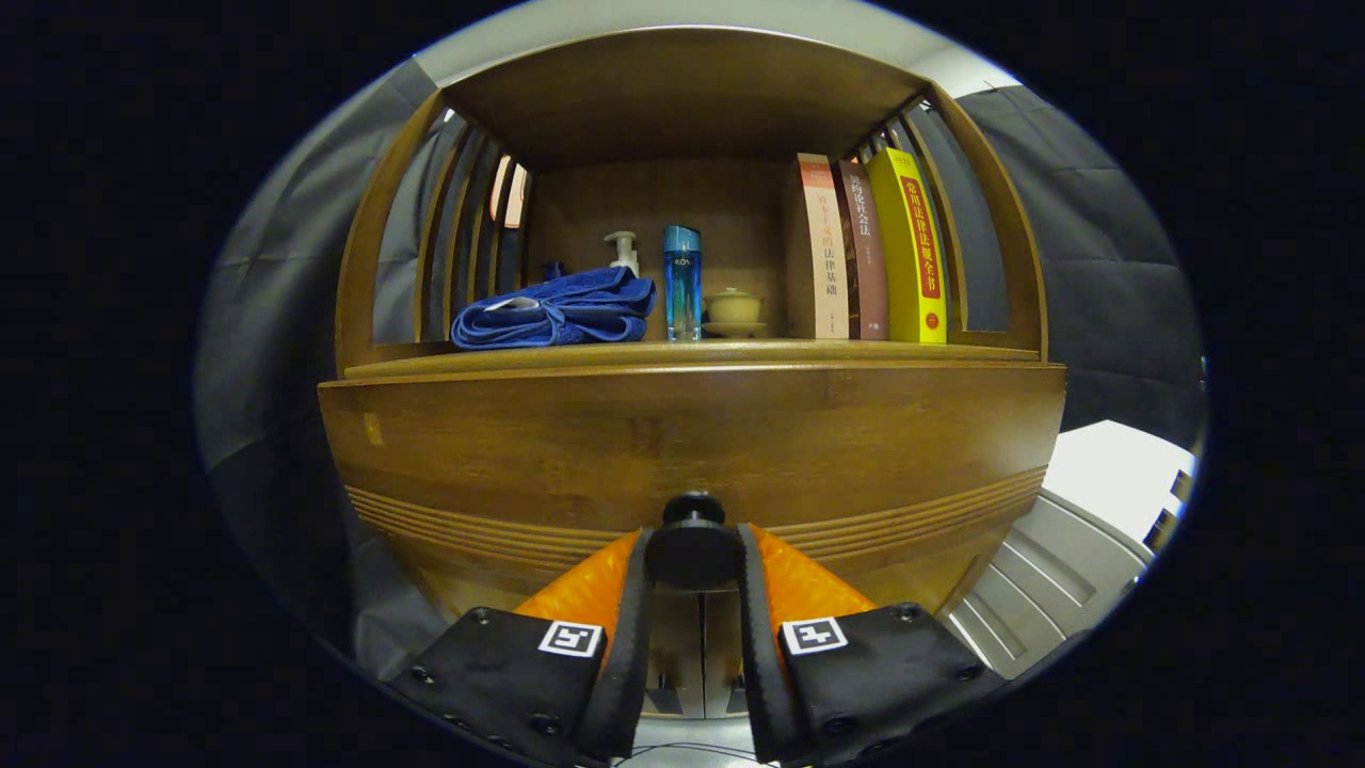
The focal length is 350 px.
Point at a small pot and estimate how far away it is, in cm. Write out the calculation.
Pixel: (732, 307)
Edges: (707, 305), (760, 305)
Span in pixels = 760 - 707 = 53 px
Actual span ≈ 7.2 cm
Distance from the camera = focal length × actual span / span in pixels = 350 × 7.2 / 53 = 47.5 cm
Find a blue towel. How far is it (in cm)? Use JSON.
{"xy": [584, 307], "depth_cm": 27.1}
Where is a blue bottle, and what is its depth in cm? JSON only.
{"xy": [679, 238], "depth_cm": 44.3}
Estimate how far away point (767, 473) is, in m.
0.178
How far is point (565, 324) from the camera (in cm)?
27.7
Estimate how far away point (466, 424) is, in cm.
17.2
